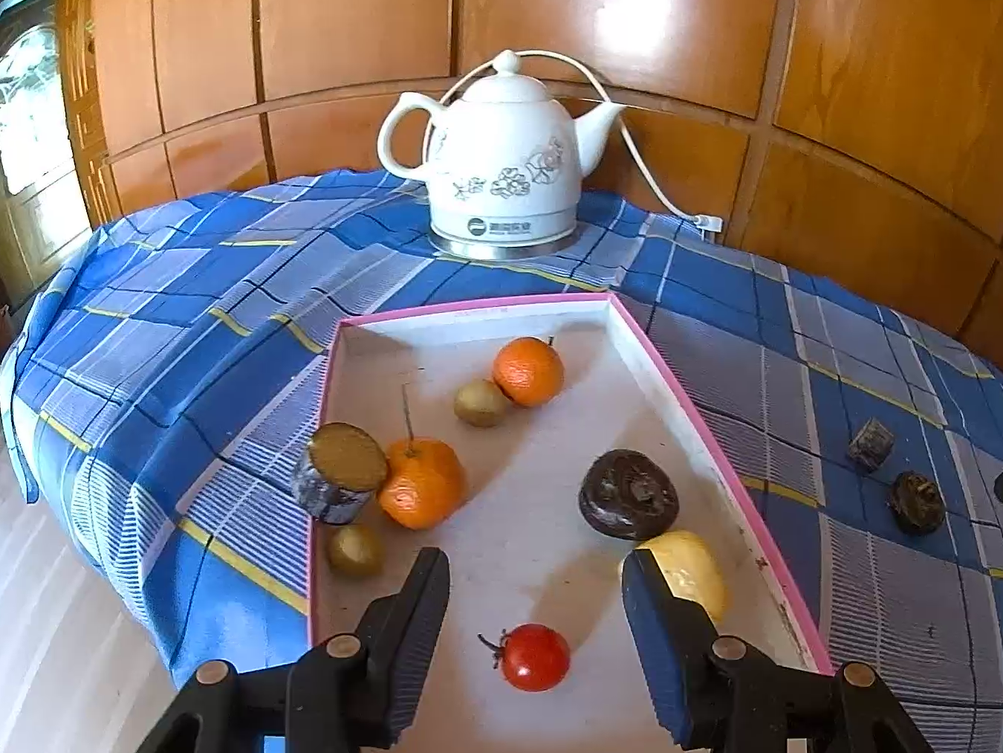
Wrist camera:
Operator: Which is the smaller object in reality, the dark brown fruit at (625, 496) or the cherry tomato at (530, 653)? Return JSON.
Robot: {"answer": "cherry tomato"}
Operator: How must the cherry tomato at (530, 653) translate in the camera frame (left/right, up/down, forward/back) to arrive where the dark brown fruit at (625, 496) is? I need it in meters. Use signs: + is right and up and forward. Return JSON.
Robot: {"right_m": 0.041, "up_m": 0.050, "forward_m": 0.048}
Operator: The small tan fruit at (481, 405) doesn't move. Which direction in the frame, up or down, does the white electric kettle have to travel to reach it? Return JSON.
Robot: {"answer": "down"}
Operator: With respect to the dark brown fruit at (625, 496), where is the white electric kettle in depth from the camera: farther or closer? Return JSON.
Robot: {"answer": "farther"}
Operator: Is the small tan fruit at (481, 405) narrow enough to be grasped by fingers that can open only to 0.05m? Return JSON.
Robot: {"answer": true}
